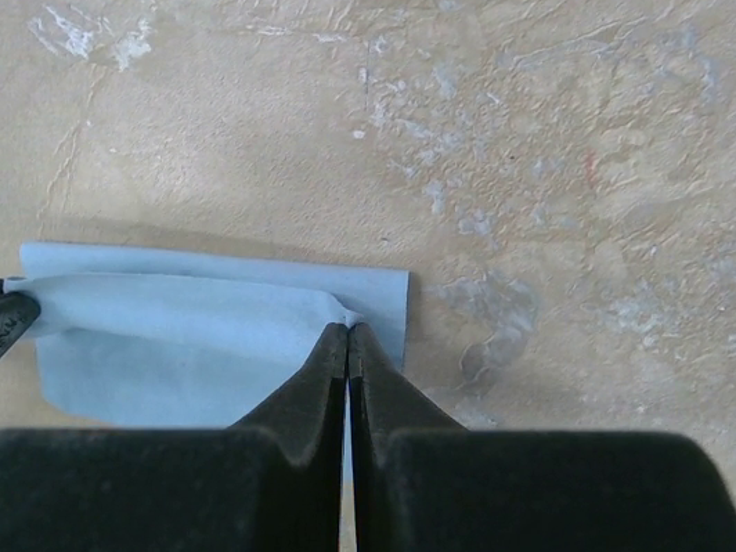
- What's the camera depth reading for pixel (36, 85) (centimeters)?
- Pixel (36, 85) sits 17.7 centimetres from the camera.
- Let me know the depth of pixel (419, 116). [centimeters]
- The distance from the camera to pixel (419, 116) is 15.2 centimetres.
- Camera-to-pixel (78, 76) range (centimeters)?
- The range from the camera to pixel (78, 76) is 17.3 centimetres.
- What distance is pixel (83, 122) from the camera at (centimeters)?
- The camera's distance to pixel (83, 122) comes out to 17.6 centimetres.
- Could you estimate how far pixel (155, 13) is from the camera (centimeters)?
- The camera is separated from pixel (155, 13) by 16.3 centimetres.
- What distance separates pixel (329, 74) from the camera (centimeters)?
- The camera's distance to pixel (329, 74) comes out to 15.5 centimetres.
